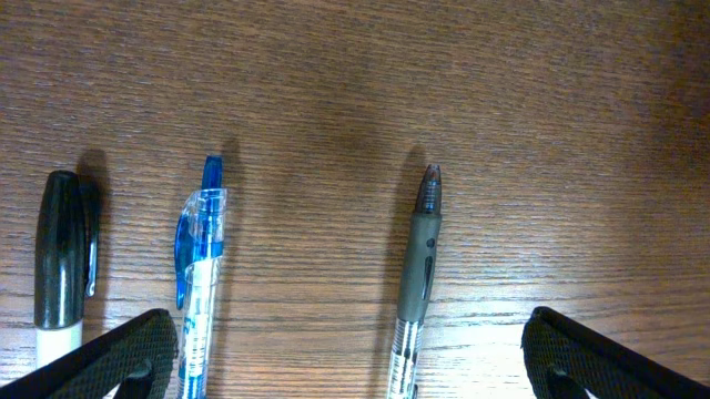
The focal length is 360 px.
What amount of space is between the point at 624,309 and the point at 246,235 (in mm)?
158

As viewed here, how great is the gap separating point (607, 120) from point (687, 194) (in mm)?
49

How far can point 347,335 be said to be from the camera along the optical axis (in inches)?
5.48

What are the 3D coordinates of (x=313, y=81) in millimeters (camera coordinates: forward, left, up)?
(121, 14, 40)

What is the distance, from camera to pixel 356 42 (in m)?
0.121

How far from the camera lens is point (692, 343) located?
15.8 centimetres

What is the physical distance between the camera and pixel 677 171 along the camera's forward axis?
0.468 feet

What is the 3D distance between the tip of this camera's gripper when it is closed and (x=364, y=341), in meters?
0.050

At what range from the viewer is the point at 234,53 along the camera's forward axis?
11.7 centimetres

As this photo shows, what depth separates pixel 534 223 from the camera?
0.140 meters

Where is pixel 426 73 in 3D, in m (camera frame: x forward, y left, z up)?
(0.125, -0.025, 0.044)

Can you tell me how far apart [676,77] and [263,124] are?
0.155 meters

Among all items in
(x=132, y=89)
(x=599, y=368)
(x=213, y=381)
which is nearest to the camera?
(x=599, y=368)

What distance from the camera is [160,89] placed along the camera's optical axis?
0.383 ft

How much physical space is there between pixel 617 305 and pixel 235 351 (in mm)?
157

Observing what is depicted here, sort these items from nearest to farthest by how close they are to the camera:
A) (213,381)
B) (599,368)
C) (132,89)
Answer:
(599,368)
(132,89)
(213,381)

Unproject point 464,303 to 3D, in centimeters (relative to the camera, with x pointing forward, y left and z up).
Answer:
(14.2, -4.3, -4.1)

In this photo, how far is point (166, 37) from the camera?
0.375ft

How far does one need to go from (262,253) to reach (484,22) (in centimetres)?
11.3

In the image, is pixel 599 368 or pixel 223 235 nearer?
pixel 599 368

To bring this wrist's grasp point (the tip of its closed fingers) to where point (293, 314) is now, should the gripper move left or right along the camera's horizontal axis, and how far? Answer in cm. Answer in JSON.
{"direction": "left", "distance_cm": 2.3}

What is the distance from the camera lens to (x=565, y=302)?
14.7 centimetres

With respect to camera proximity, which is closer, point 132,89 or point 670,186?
point 132,89

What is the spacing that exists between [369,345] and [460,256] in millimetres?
50

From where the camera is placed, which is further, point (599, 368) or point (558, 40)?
point (558, 40)

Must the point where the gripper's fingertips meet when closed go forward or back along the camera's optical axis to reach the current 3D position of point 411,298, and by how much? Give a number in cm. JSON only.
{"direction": "forward", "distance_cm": 3.3}

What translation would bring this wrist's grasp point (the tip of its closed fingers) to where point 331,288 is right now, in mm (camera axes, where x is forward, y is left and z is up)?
(40, 8, 1)
